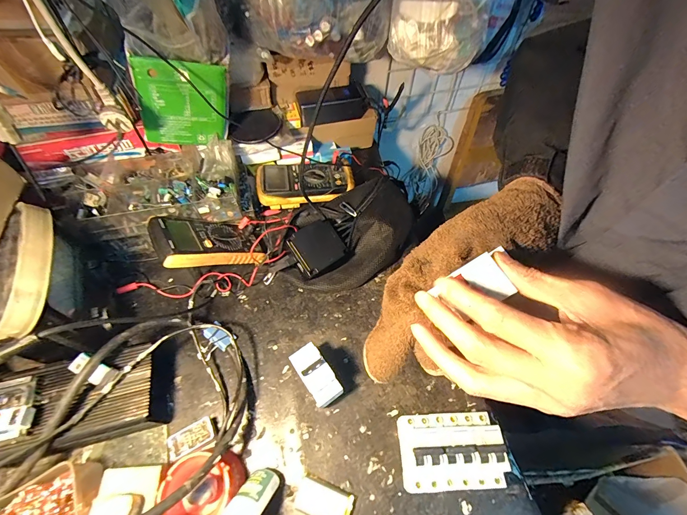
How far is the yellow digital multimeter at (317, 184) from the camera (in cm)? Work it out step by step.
Edge pixels: (256, 187), (355, 182)
Real size ≈ 19.4 cm
Size in the image = √((355 − 256)² + (187 − 182)²) = 99 px
Focal length ≈ 310 px
Depth = focal length × real size / size in the image = 310 × 19.4 / 99 = 60.7 cm
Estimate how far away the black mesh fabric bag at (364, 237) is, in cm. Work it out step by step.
Edge pixels: (283, 273), (415, 218)
Real size ≈ 24.9 cm
Size in the image = √((415 − 283)² + (273 − 218)²) = 143 px
Depth = focal length × real size / size in the image = 310 × 24.9 / 143 = 54.0 cm
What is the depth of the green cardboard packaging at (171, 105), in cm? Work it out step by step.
Edge pixels: (132, 82), (228, 83)
Real size ≈ 14.6 cm
Size in the image = √((228 − 132)² + (83 − 82)²) = 96 px
Depth = focal length × real size / size in the image = 310 × 14.6 / 96 = 47.1 cm
